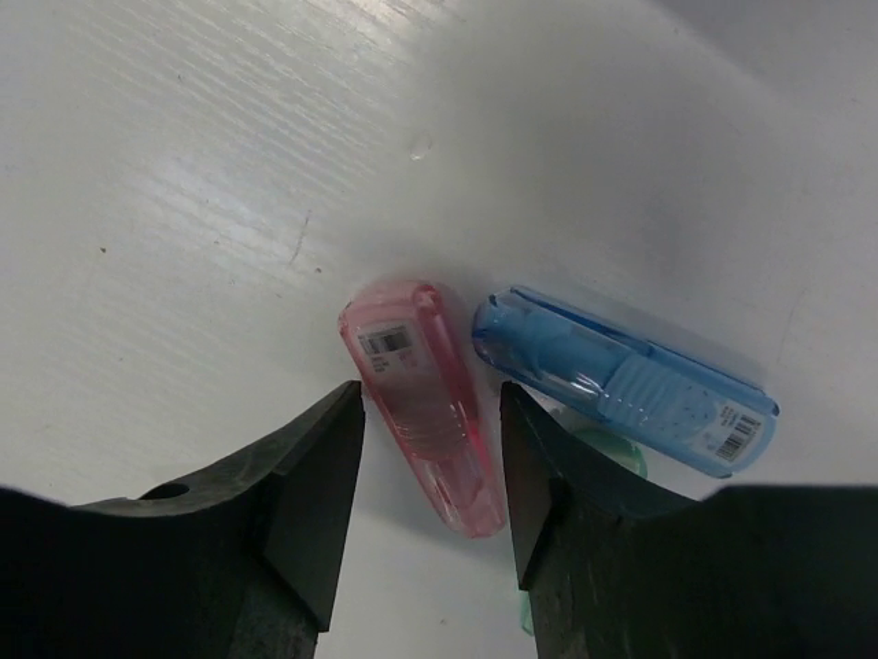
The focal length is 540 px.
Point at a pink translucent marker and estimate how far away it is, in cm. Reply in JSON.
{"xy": [394, 328], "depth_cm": 13.1}
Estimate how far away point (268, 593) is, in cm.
7.5
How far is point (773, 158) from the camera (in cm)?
12.0
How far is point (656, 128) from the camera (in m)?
0.118
